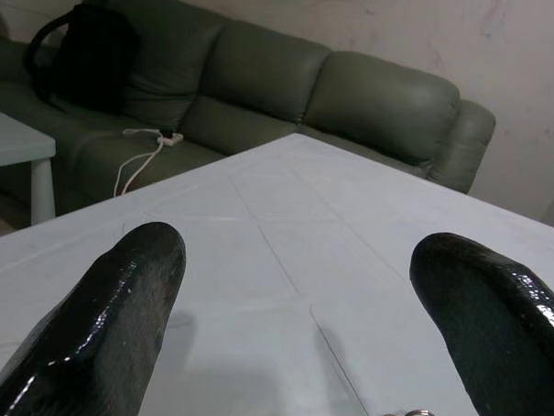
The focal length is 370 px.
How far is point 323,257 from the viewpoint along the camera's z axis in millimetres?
316

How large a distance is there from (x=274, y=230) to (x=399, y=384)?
0.17 metres

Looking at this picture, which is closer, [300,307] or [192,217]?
[300,307]

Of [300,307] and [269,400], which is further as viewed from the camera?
[300,307]

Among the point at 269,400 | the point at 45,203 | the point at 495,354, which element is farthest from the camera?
the point at 45,203

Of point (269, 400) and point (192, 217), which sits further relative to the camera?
point (192, 217)

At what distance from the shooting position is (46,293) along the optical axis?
186 mm

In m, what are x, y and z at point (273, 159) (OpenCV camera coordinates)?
(-0.005, -0.071, 0.554)

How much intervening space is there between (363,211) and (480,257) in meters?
0.39

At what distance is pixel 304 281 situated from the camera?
27.2 centimetres

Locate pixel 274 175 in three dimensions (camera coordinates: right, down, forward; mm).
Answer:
(-3, -42, 485)

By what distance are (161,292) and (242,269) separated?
0.586 ft

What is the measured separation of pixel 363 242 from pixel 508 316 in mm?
309

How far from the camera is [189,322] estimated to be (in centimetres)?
20.0

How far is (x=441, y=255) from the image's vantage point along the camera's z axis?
0.293 ft

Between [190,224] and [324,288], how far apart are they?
0.382 feet

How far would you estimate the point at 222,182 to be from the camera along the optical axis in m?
0.40

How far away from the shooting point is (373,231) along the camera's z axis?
0.41 metres

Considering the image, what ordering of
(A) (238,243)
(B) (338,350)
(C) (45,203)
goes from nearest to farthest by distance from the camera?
(B) (338,350) → (A) (238,243) → (C) (45,203)

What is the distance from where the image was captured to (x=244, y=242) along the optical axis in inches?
11.74

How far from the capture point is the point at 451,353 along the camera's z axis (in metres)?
0.09

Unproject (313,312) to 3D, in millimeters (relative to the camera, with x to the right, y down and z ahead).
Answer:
(24, 69, 242)

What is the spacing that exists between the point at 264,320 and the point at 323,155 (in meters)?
0.50
